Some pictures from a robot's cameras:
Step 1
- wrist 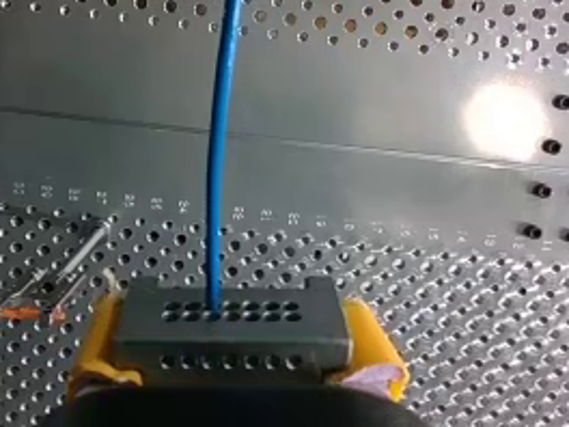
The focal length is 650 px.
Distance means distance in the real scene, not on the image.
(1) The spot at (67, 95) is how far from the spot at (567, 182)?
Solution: ~35.2 cm
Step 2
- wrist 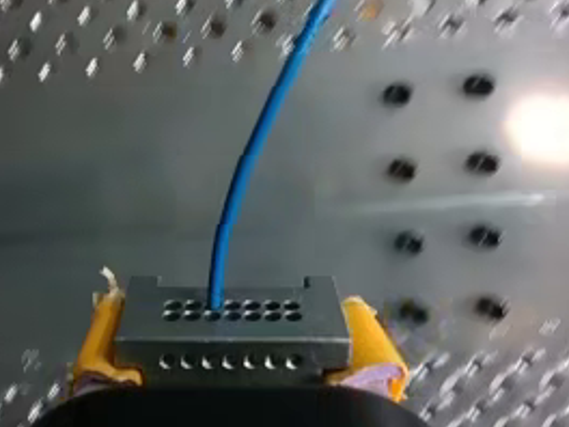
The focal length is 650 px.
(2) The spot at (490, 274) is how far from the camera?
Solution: ~27.2 cm
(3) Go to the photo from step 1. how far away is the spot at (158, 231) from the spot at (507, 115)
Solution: ~25.5 cm
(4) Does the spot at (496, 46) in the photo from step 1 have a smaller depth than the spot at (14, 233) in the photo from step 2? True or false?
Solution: false
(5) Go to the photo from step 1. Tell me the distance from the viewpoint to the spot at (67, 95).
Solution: ~44.1 cm
